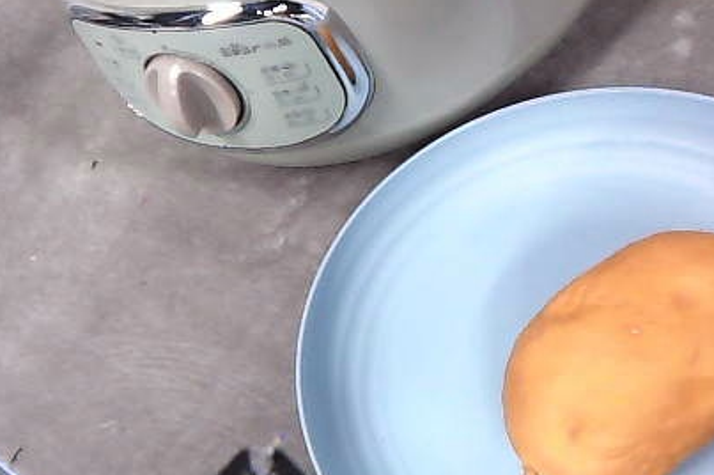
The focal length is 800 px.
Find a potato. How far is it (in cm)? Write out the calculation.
Position in the image: (649, 362)
Endpoints: (579, 275), (710, 441)
Apparent size = √((710 - 579)² + (441 - 275)²) = 211 px
True size ≈ 6.0 cm
Depth = focal length · true size / apparent size = 800 · 6.0 / 211 = 22.7 cm
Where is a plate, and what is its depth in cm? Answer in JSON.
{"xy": [424, 302], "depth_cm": 31.8}
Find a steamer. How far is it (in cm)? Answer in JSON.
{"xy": [477, 0], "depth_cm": 27.7}
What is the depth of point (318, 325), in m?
0.319
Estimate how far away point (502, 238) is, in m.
0.315
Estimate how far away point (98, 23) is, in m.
0.296
